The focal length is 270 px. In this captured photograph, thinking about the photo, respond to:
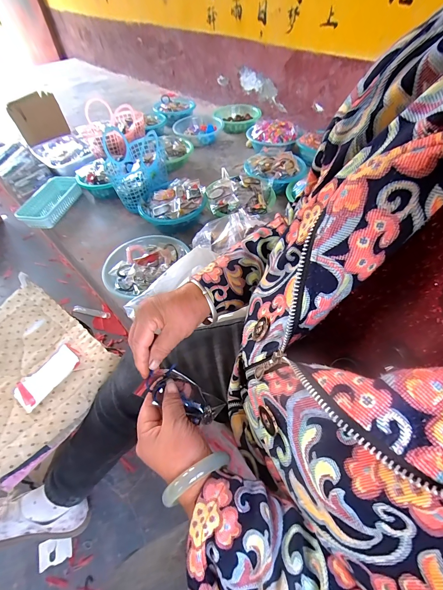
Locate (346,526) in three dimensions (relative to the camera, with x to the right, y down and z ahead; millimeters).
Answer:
(77, 143, 165)

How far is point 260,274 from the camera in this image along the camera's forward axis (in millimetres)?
359

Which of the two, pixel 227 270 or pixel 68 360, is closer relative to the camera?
pixel 227 270

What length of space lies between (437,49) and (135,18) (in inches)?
101.83

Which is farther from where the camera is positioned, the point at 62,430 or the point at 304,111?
the point at 304,111

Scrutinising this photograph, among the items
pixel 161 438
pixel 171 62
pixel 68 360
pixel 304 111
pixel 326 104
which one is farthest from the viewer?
pixel 171 62

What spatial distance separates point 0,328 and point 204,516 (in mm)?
616

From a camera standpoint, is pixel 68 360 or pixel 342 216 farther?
pixel 68 360

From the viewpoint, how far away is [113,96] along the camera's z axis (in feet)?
7.256

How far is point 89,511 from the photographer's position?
1.969 feet

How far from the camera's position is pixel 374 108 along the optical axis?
0.191 meters

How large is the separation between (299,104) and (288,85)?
96 millimetres

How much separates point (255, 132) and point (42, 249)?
1.076 meters

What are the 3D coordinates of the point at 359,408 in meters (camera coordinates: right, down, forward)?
(0.061, 0.051, 0.120)

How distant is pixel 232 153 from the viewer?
1301 mm

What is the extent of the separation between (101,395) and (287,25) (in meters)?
1.546

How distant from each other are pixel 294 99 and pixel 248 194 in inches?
29.81

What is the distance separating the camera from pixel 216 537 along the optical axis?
0.220m

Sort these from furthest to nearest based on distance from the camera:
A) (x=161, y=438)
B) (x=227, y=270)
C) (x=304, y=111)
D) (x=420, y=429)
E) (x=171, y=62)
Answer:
(x=171, y=62), (x=304, y=111), (x=227, y=270), (x=161, y=438), (x=420, y=429)

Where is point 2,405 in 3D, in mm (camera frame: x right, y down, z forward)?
(-414, 209, 512)

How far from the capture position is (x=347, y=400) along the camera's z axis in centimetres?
12.4

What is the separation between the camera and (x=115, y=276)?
29.60 inches

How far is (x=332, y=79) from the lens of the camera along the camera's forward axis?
3.692ft
